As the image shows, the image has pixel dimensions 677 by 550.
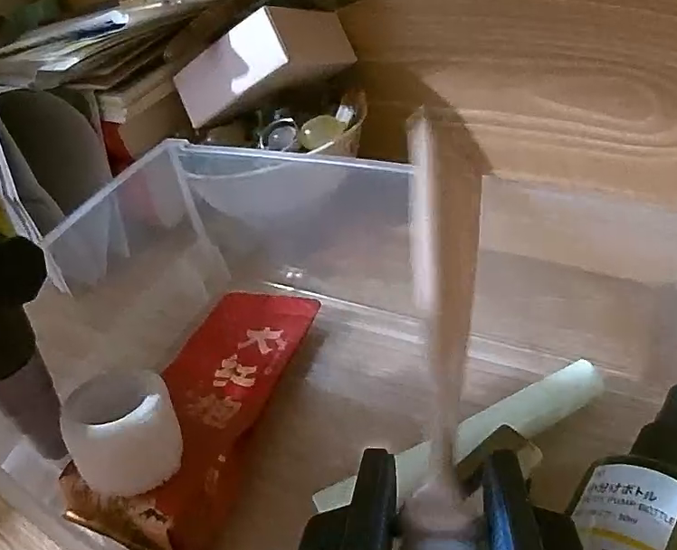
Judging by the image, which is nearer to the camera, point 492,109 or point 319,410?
point 319,410

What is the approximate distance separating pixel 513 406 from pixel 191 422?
0.12 m

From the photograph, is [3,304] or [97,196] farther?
[97,196]

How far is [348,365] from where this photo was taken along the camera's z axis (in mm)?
228

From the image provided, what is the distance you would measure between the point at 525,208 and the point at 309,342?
0.365ft

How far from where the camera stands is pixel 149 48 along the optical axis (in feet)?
0.90

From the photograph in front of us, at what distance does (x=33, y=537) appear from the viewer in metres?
0.19

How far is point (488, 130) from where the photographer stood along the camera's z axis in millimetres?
302

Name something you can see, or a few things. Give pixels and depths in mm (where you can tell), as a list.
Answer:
- pale stick (534,410): 173 mm
- white ring (122,428)
- pale pink tube (439,274)
- dark spray bottle (652,500): 114 mm
- red packet (235,383): 216 mm

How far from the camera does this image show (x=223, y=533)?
17.9 centimetres

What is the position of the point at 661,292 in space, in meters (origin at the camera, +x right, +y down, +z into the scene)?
(0.109, 0.004, 0.168)

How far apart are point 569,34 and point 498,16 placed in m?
0.04

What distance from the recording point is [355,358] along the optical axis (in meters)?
0.23

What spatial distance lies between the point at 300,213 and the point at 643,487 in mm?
169

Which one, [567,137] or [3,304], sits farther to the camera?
[567,137]

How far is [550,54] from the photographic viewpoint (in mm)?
257

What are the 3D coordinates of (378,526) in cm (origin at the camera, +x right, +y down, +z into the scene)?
(0.6, 4.2, 8.7)

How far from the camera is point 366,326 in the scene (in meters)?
0.24
